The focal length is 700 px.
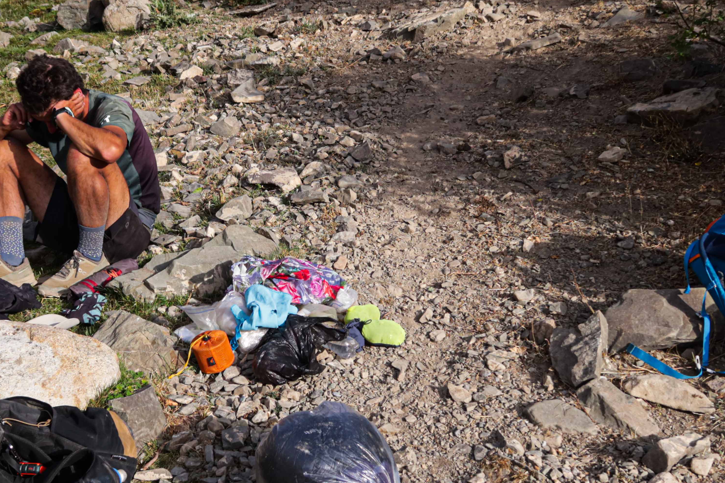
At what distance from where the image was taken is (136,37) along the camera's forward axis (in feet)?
29.3

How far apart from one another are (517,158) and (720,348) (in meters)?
2.27

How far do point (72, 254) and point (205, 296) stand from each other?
3.31 ft

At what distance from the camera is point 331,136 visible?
617 centimetres

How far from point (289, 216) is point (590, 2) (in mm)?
4825

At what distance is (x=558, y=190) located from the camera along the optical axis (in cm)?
508

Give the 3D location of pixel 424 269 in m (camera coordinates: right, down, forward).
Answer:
(0.38, 0.17, 4.50)

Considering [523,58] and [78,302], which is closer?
[78,302]

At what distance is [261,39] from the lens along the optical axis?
27.9 feet

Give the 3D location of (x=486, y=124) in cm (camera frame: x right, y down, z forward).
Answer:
(104, -101, 615)

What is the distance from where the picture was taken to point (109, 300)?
4205mm

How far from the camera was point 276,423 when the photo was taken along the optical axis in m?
3.26

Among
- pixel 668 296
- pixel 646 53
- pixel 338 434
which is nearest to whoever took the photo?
pixel 338 434

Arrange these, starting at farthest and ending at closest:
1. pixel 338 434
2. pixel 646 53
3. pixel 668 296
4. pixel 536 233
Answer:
pixel 646 53, pixel 536 233, pixel 668 296, pixel 338 434

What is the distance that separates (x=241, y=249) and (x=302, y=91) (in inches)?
118

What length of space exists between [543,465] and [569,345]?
28.3 inches

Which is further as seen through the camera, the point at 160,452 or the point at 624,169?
the point at 624,169

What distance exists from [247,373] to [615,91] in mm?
4172

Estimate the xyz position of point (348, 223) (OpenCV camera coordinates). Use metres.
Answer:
(-0.11, -0.12, 4.92)

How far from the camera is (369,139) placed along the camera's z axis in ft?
20.0

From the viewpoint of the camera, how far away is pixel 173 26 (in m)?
9.21

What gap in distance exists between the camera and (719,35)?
6.01m

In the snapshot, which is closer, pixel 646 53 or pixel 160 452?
pixel 160 452
